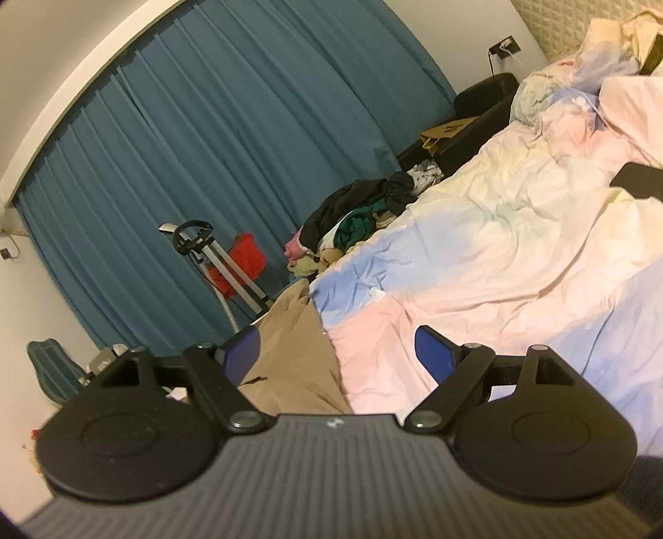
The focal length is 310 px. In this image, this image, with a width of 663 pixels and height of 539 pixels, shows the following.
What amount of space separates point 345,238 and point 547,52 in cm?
123.7

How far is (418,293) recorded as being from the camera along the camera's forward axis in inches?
19.08

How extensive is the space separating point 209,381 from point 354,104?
1900 mm

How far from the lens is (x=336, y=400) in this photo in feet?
1.240

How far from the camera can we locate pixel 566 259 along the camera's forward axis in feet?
0.989

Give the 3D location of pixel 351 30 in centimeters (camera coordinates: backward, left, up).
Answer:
(-160.8, -9.5, 151.1)

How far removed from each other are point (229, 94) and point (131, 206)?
974mm

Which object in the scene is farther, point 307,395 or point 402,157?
point 402,157

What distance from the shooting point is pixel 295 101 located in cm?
167.6

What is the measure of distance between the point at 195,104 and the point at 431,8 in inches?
61.55

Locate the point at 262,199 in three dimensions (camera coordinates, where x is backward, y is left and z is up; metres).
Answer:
(-1.781, 0.447, 0.368)

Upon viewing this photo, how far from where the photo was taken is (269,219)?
1.807 metres

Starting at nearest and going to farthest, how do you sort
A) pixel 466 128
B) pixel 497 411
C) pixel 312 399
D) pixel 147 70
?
pixel 497 411
pixel 312 399
pixel 466 128
pixel 147 70

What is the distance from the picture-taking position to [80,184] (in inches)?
62.71

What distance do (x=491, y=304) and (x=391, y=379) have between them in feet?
0.520

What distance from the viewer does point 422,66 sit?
171.8 cm

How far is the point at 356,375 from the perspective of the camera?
412 millimetres

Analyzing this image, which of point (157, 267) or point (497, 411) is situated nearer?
point (497, 411)

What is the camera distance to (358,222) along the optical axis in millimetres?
1384

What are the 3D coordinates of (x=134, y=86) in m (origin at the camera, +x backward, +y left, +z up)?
(-1.500, 1.373, 1.184)

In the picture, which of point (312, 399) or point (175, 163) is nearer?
point (312, 399)

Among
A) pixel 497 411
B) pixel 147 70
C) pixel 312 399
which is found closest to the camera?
pixel 497 411

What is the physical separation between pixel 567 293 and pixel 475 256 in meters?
0.187
